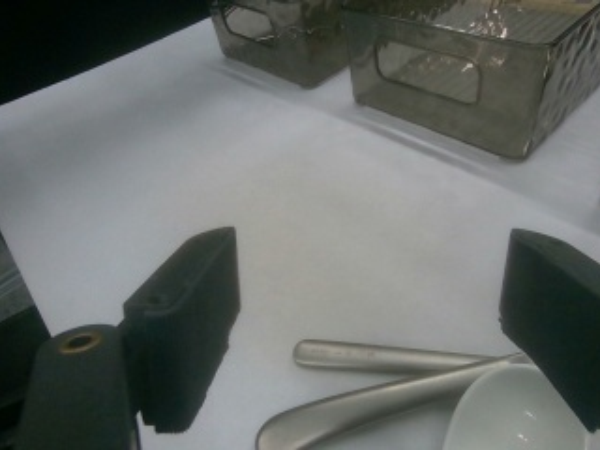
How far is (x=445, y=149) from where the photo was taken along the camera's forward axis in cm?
27.7

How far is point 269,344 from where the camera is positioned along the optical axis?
201 mm

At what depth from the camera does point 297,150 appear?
12.17 inches

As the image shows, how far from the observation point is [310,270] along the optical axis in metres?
0.227

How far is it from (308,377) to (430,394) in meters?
0.055

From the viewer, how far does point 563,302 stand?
0.074m

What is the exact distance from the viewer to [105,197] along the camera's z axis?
31.5 centimetres

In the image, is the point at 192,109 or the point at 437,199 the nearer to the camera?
the point at 437,199

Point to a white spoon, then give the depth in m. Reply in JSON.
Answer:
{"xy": [505, 413], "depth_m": 0.152}

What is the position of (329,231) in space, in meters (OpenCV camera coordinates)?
(0.018, 0.004, 0.245)

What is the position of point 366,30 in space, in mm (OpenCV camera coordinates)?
(47, -135, 280)

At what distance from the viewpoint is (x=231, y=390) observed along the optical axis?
18.9 cm

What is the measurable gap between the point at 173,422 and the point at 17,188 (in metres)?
0.348

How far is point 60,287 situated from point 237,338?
0.125m

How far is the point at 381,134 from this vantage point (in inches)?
11.96

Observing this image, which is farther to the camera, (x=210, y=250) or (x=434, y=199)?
(x=434, y=199)

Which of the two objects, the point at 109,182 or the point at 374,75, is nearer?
the point at 374,75

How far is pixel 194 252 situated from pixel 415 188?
0.198 meters
